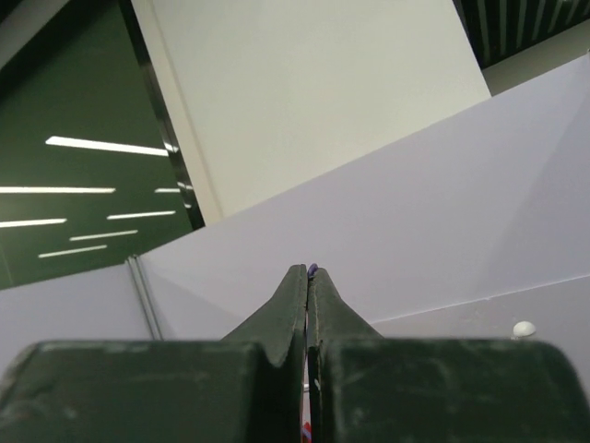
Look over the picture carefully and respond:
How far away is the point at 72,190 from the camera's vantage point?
1.701 m

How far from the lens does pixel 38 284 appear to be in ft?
3.054

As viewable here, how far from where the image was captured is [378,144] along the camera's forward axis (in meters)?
0.905

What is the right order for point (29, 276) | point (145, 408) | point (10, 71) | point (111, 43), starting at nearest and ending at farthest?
point (145, 408)
point (111, 43)
point (10, 71)
point (29, 276)

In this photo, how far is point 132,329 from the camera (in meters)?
1.097

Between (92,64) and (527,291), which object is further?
(92,64)

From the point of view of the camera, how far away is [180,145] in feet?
3.988

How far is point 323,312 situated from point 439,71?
0.855m

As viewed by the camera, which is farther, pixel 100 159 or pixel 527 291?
pixel 100 159

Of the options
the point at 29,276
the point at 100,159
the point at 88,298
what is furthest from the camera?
the point at 29,276

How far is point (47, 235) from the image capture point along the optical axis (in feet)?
5.978

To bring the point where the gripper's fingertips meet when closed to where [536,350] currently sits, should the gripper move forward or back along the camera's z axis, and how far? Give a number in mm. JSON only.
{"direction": "back", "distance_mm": 116}

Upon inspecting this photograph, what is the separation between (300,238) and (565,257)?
487 millimetres

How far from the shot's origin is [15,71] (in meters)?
1.757

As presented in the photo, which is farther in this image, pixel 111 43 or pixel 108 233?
pixel 108 233

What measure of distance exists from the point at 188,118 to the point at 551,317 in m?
1.005

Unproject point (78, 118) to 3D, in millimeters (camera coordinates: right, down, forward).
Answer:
(-857, -409, 1622)

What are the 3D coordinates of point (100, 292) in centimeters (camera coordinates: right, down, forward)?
(-50.1, 18.3, 105.0)

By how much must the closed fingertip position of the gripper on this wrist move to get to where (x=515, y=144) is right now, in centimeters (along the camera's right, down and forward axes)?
(35.4, -14.5, 47.8)

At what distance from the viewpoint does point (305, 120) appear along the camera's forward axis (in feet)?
3.229

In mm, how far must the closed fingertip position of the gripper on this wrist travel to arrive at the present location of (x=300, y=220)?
703

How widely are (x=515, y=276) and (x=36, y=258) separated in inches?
77.96

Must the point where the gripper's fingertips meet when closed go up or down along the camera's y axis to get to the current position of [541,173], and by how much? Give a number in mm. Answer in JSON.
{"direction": "up", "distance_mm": 97}

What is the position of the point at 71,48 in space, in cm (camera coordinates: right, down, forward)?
(-86.3, -67.0, 158.1)

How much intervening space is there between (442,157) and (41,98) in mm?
1709

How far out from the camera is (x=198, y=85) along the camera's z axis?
113.6cm

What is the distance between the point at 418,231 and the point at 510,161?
19.4 centimetres
